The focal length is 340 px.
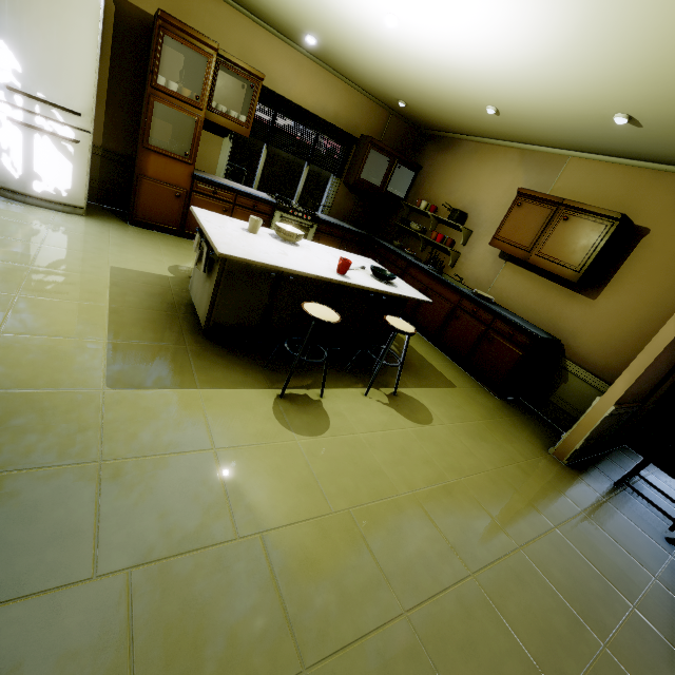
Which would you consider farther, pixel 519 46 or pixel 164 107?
pixel 164 107

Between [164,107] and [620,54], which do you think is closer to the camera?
[620,54]

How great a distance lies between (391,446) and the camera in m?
2.41

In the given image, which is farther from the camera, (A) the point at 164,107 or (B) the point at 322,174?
(B) the point at 322,174

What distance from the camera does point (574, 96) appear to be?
288 cm

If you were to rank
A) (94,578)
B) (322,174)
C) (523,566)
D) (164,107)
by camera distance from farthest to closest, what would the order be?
(322,174) → (164,107) → (523,566) → (94,578)

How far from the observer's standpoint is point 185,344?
2518 millimetres

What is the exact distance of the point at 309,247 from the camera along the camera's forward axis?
130 inches

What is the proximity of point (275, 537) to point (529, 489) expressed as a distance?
6.85ft

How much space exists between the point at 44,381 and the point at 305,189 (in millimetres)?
9245

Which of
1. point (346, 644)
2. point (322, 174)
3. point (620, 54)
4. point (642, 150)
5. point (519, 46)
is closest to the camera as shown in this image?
point (346, 644)

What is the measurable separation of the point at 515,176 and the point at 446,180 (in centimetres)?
118

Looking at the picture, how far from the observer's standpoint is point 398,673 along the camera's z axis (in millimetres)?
1247

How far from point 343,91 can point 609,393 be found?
5353 mm

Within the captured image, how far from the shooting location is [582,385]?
378 centimetres

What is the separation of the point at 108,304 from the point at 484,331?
3.91 metres

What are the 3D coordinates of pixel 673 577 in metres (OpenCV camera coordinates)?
(2.34, 1.67, 2.35)

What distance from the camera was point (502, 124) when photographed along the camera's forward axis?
13.8 ft

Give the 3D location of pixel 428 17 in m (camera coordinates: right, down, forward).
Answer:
(0.72, -2.54, 2.67)

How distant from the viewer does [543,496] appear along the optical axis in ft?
8.52

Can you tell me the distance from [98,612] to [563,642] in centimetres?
200

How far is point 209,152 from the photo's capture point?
481 centimetres

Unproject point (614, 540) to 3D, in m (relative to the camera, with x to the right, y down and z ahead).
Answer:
(2.01, 1.48, 2.46)
